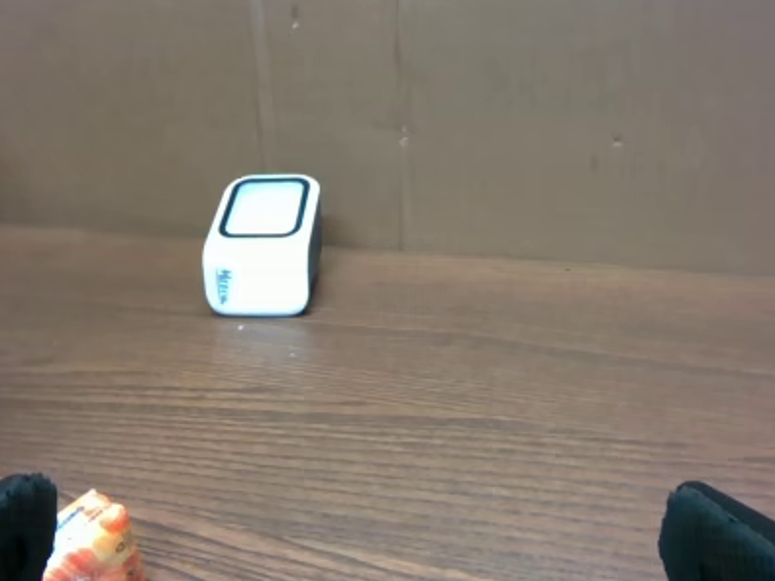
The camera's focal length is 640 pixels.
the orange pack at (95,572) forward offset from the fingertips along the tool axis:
0.121 m.
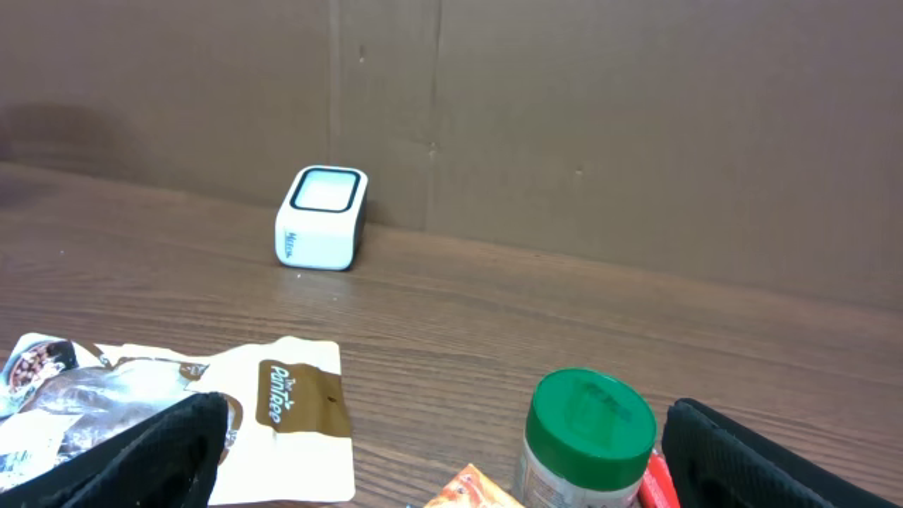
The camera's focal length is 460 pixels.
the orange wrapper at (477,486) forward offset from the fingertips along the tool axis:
0.111 m.
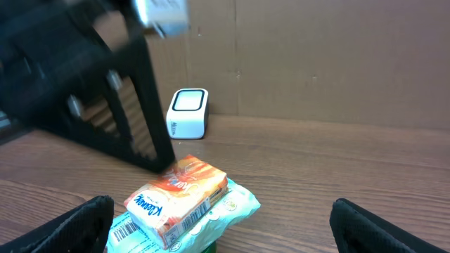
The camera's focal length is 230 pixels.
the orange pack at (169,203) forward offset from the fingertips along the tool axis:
0.062 m.
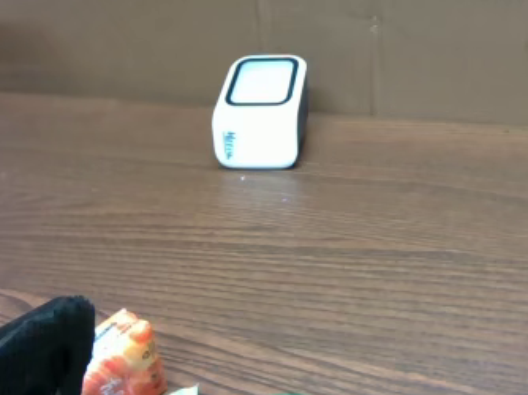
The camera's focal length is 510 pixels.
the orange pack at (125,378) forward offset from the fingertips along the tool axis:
0.121 m.
